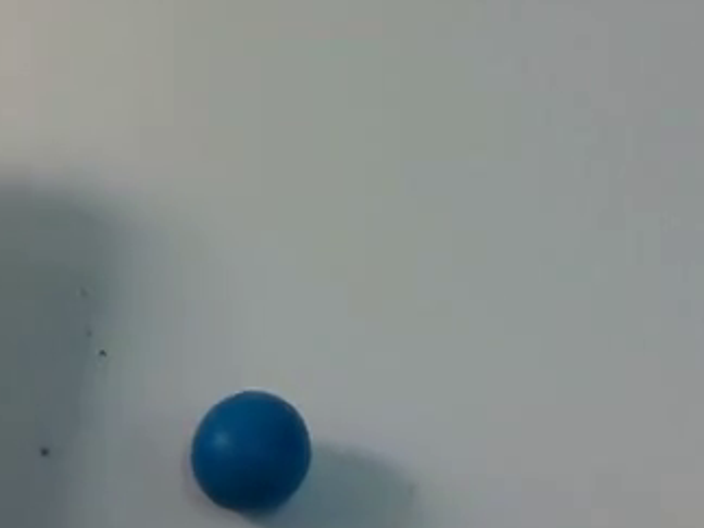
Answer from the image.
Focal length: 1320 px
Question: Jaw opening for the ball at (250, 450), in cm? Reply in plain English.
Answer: Probably around 4.2cm.

